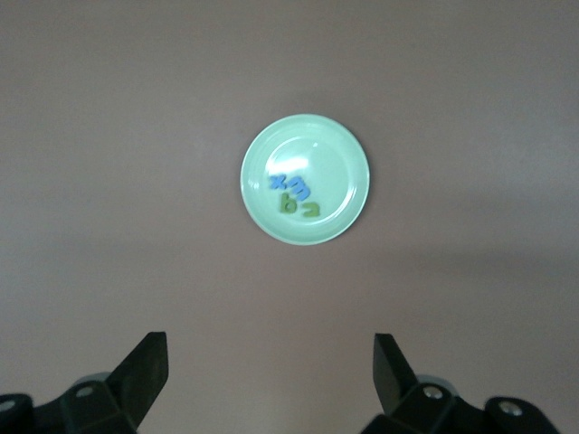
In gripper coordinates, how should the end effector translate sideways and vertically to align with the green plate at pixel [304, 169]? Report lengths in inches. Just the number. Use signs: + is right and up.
(+1.1, +4.3)
